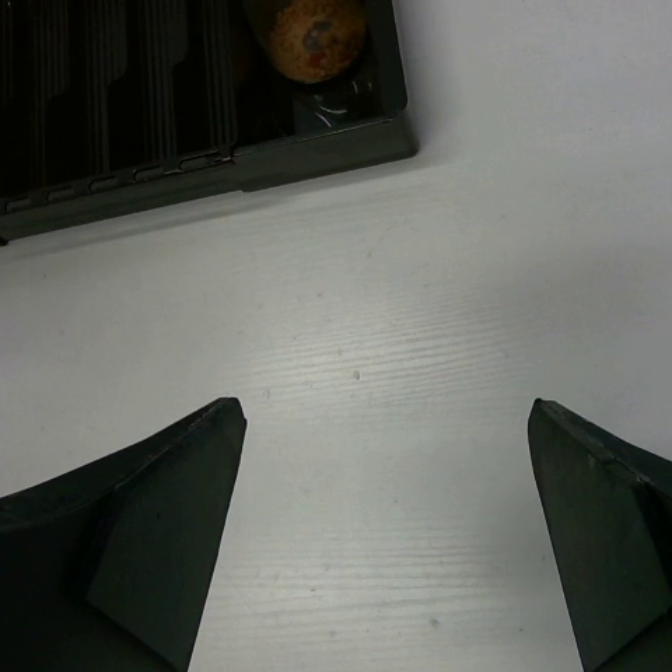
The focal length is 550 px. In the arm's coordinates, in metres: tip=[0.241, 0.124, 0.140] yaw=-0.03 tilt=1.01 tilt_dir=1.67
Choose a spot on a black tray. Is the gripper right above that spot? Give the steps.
Black tray: at (94, 111)
Where the gripper would land: (441, 413)
Gap right in the image ≈ -0.218 m
Gap up in the image ≈ 0.193 m
Image right, in the arm's axes = (cos(yaw), sin(yaw)) = (cos(-0.03), sin(-0.03)) = (1.000, -0.030)
Image up, in the arm's axes = (-sin(yaw), cos(yaw)) = (0.030, 1.000)
Move = gap right × image right + gap up × image up = -0.218 × (1.000, -0.030) + 0.193 × (0.030, 1.000) = (-0.212, 0.200) m
Goal = tip + move = (0.241, 0.124) + (-0.212, 0.200) = (0.029, 0.324) m
Distance to move = √((-0.212)² + 0.200²) = 0.291 m
Lined up (within 0.02 m)? 0.291 ≥ 0.02, so no
